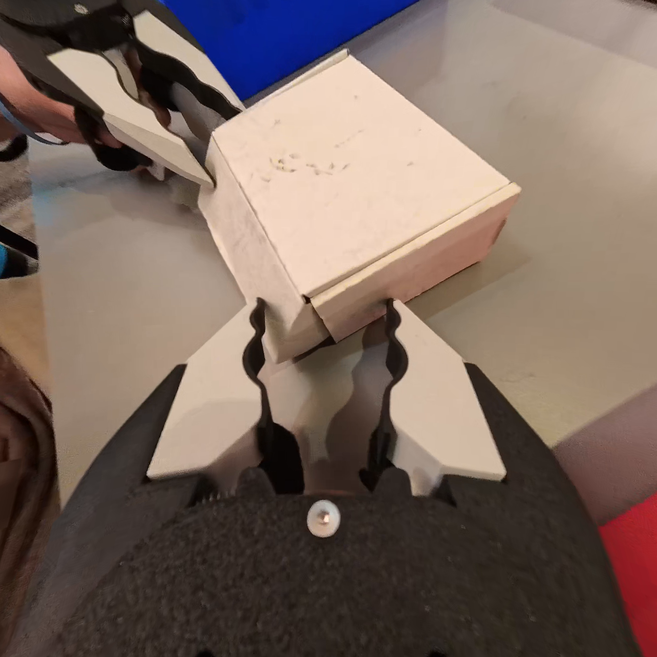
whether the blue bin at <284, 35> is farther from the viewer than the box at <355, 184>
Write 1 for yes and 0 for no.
1
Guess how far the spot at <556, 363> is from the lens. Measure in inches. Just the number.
6
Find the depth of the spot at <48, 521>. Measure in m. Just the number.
0.21
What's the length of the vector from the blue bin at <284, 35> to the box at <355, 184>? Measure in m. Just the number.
0.24
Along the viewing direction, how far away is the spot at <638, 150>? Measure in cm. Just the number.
17
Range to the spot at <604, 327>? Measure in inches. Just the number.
6
